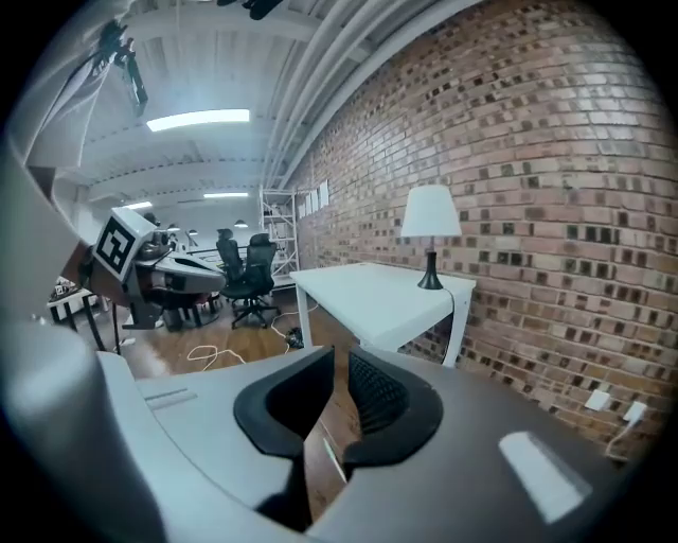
<question>What distance is point (290, 160) from the camera at? Roughly is fine.</question>
<answer>It's 3.0 m away.</answer>
<question>What distance is point (234, 174) from the camera at? Roughly is fine.</question>
<answer>It's 3.2 m away.</answer>
<question>What distance is point (444, 275) from the camera at? Roughly is fine.</question>
<answer>It's 0.7 m away.</answer>
<question>What distance is point (346, 233) from the camera at? Roughly is fine.</question>
<answer>It's 1.5 m away.</answer>
<question>What distance is point (198, 237) from the camera at? Roughly is fine.</question>
<answer>It's 3.6 m away.</answer>
<question>What distance is point (302, 147) from the camera at? Roughly is fine.</question>
<answer>It's 2.3 m away.</answer>
<question>Could you estimate how far point (209, 165) is from the camera? Roughly is fine.</question>
<answer>I'd say 2.7 m.</answer>
